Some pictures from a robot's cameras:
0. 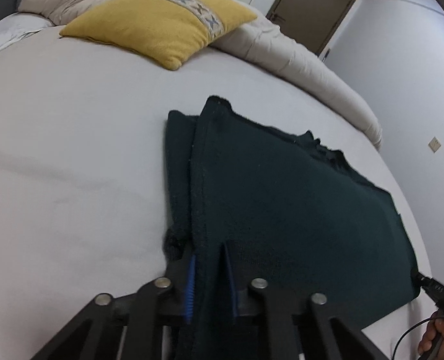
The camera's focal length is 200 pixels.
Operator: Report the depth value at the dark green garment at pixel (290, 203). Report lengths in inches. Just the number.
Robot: 6.9
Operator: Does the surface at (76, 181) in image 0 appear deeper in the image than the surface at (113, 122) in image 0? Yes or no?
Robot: No
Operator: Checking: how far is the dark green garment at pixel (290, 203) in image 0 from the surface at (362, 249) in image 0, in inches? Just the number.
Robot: 4.6
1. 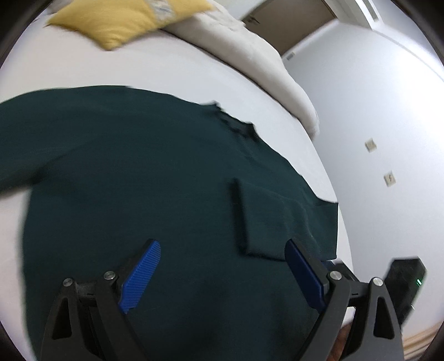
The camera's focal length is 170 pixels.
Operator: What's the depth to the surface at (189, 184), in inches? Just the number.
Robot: 7.0
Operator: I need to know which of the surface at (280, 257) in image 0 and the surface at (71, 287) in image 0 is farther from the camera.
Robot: surface at (280, 257) in image 0
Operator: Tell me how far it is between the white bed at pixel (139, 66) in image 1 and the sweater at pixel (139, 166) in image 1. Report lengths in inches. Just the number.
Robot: 9.5
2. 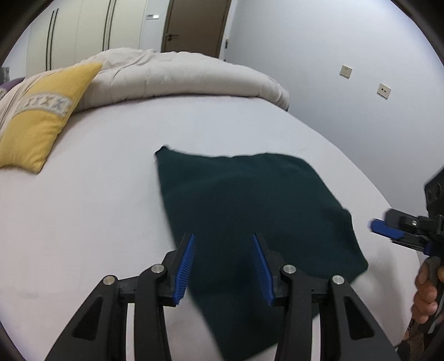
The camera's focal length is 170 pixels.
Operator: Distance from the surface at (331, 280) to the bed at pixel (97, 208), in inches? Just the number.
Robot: 11.0
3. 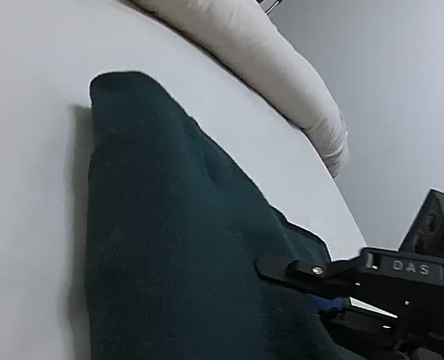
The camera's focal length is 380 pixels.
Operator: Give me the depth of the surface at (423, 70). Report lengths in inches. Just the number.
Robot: 63.0
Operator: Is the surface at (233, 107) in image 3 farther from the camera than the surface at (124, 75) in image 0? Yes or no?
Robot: Yes
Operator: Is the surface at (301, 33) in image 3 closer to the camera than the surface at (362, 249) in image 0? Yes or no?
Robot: No
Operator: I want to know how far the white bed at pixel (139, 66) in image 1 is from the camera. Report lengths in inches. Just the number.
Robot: 9.0
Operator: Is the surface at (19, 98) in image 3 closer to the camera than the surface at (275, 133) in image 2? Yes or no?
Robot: Yes
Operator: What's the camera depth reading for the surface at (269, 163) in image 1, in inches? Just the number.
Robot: 12.3
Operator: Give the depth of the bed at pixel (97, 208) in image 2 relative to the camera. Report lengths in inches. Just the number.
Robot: 8.0
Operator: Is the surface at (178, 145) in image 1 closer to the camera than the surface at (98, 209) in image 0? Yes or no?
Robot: No
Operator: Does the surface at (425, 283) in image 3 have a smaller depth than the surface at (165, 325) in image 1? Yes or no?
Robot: No
